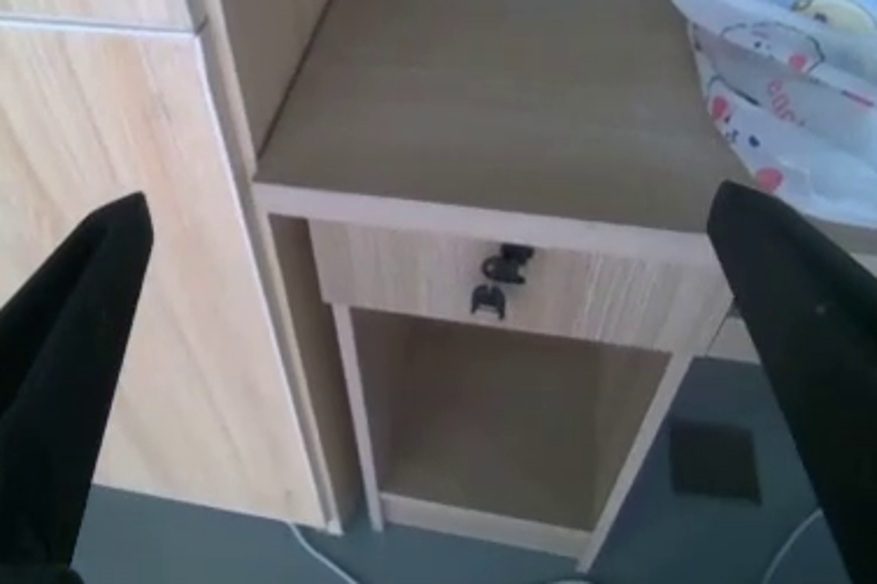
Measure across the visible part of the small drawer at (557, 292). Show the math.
Physical size ≈ 25.5 cm
Opposite edges: (319, 265), (726, 312)
Size in the image = √((726 − 319)² + (312 − 265)²) = 410 px
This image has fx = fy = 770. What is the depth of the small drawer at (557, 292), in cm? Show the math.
Distance = focal length × physical size / size in the image = 770 × 25.5 / 410 = 47.9 cm
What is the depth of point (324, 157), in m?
0.467
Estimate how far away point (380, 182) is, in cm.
45.0
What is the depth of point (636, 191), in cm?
43.3
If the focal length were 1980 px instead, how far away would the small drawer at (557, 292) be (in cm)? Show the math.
Distance = focal length × physical size / size in the image = 1980 × 25.5 / 410 = 123.1 cm
